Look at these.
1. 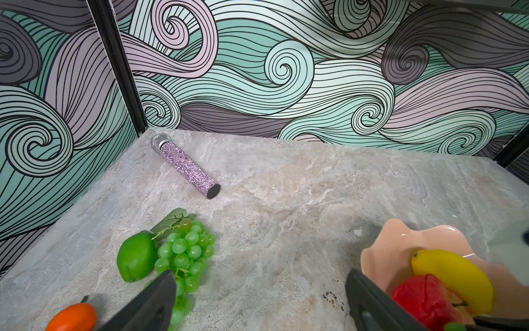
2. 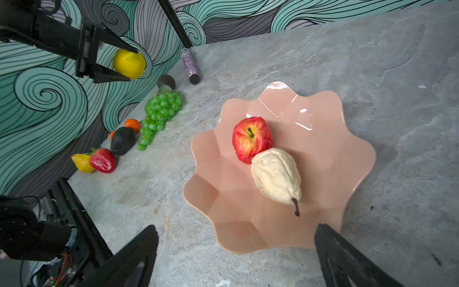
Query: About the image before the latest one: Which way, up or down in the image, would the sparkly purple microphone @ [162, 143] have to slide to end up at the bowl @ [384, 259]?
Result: down
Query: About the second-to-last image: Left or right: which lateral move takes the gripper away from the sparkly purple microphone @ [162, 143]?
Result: right
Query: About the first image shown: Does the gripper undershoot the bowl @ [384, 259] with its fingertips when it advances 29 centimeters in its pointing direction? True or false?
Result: False
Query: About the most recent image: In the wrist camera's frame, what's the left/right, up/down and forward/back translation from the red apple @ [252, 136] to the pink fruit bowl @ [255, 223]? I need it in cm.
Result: right: 0.1; down: 10.5; back: 3.4
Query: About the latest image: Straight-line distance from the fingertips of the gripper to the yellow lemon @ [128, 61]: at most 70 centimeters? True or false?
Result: True
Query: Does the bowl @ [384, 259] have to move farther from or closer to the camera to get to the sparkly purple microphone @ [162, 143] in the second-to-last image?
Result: farther
